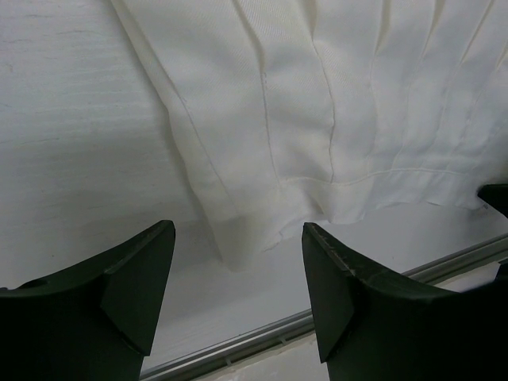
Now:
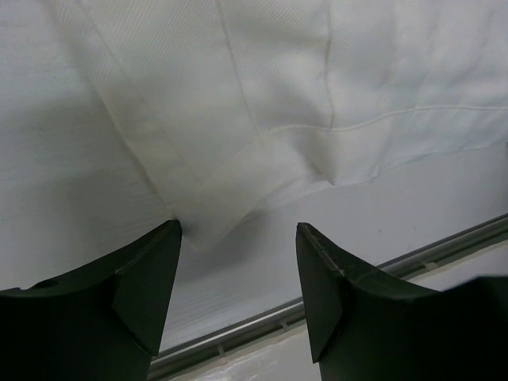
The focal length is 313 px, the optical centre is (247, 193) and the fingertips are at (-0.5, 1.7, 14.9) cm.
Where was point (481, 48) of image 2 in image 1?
[436, 131]
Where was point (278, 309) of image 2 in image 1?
[278, 326]
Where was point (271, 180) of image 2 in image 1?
[287, 215]
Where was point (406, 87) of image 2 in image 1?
[384, 156]
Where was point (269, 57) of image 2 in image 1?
[292, 134]
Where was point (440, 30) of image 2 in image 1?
[409, 120]
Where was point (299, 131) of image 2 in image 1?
[308, 182]
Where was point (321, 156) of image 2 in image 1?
[324, 201]
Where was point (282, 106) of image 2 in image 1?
[297, 165]
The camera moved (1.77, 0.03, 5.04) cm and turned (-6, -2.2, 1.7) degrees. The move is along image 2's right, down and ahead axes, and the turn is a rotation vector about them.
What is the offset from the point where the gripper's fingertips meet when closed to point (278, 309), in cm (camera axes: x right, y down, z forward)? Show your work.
In image 1: (278, 326)
Lens distortion: small
With the camera's turn undone = (278, 326) rotated by (6, 2.2, -1.7) degrees = (292, 288)
Shift in y = 288 − 309 = -21 px
Pixels from centre = 288 − 193 = 95 px
Depth = (focal length × move down − pixels from centre × move ahead) / shift = (313 × 0.03 − 95 × 5.04) / (-21) = (9.39 − 478.8) / (-21) = -469.41 / (-21) = 22.4 cm
Right of the camera = (x − centre x) × depth / focal length = (278 − 247) × 22.4 / 313 = 2.2 cm
Down from the camera = (y − centre y) × depth / focal length = (309 − 193) × 22.4 / 313 = 8.3 cm
Offset = (right, down, depth) − fingertips = (2.2, 8.3, 22.4) − (-0.5, 1.7, 14.9) = (2.7, 6.6, 7.5) cm
Between the fingers? no
